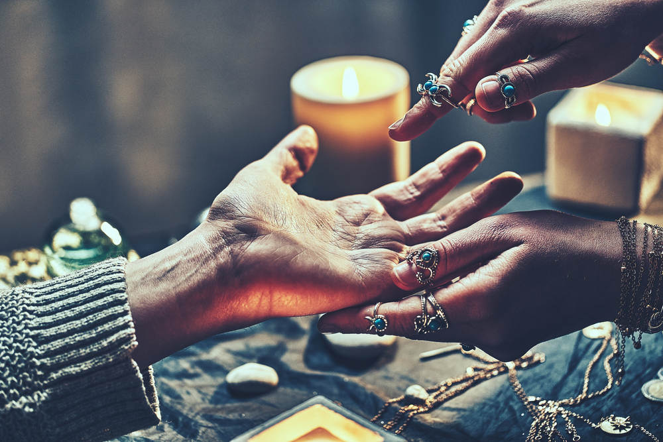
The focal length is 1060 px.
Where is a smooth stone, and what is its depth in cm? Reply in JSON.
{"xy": [359, 345], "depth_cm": 71.7}
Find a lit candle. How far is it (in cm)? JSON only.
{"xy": [353, 122], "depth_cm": 78.5}
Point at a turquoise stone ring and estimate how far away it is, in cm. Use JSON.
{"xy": [424, 264], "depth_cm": 65.1}
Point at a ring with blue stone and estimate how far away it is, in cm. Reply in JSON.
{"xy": [435, 91], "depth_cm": 65.6}
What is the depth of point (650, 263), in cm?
64.9
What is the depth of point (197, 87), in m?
0.903
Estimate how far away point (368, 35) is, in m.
0.940
